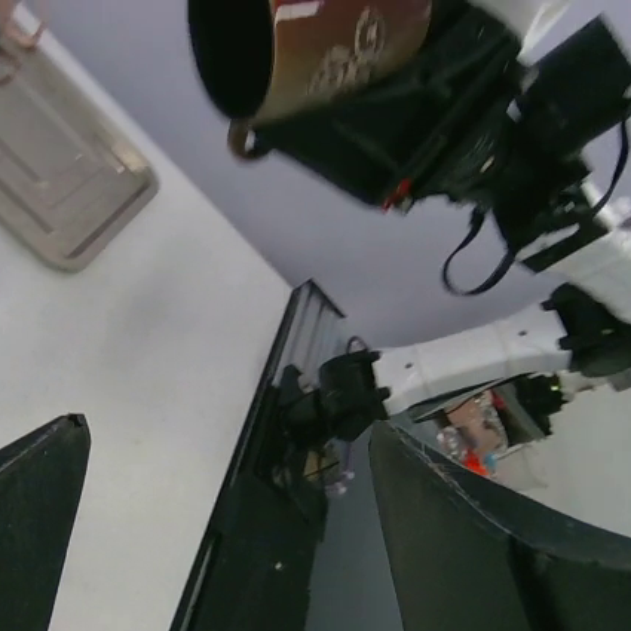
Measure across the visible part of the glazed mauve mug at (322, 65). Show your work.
Physical size: about 8.9 cm
Edges: (196, 65), (401, 65)
Size in the image = 401 - 196 = 205 px
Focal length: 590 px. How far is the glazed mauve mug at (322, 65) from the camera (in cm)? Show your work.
Depth = focal length * physical size / size in the image = 590 * 8.9 / 205 = 25.6 cm
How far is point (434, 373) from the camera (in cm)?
61.7
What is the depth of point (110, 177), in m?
0.71
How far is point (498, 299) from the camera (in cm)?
90.3
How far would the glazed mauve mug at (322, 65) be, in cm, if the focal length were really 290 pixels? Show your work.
Depth = focal length * physical size / size in the image = 290 * 8.9 / 205 = 12.6 cm
